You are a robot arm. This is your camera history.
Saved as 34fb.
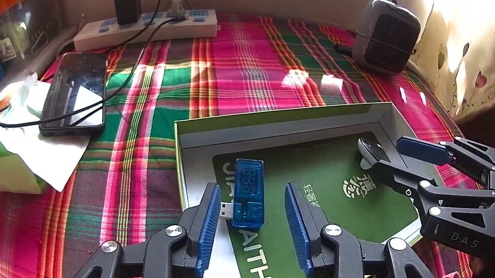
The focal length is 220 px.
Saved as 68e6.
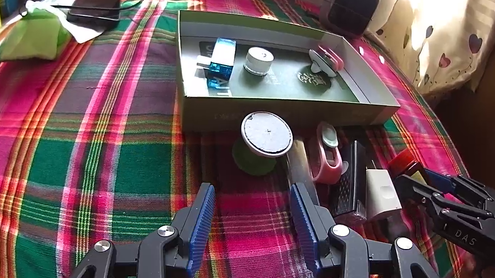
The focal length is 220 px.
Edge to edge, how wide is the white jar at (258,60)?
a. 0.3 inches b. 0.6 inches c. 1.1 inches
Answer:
c
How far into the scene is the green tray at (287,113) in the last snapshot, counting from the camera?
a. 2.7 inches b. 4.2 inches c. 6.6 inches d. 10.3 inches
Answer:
c
